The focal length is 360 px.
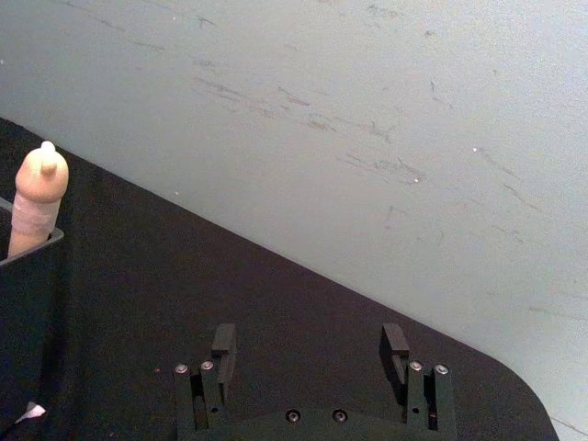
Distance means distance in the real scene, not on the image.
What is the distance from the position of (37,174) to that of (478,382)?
417mm

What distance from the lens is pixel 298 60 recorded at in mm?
371

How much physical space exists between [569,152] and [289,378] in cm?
32.7

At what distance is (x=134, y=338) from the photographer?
0.273 meters

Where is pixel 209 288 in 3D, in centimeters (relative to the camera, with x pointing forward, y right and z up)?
(35.0, -7.9, -6.6)

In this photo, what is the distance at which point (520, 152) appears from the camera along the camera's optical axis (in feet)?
1.135

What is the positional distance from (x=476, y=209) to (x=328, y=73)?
0.208 metres

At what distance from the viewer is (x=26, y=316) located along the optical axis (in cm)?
16.0

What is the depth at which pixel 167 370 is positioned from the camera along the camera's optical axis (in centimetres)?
26.1

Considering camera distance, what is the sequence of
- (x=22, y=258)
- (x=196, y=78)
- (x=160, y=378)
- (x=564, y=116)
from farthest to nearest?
(x=196, y=78), (x=564, y=116), (x=160, y=378), (x=22, y=258)

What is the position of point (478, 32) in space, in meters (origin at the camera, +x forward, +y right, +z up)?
(0.321, 0.167, 0.169)

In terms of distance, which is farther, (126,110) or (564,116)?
(126,110)

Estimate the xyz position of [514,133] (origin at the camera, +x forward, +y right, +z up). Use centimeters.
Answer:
(34.2, 21.2, 8.3)

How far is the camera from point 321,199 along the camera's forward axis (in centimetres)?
41.8

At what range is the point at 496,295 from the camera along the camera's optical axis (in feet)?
1.318

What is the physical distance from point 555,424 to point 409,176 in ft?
1.154

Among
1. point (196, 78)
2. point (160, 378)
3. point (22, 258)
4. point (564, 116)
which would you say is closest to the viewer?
point (22, 258)

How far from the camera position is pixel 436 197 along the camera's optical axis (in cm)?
38.2

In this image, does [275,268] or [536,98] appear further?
[275,268]

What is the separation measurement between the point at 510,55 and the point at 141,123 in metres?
0.405

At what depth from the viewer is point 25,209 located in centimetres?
14.2

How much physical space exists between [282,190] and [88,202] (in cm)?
21.7
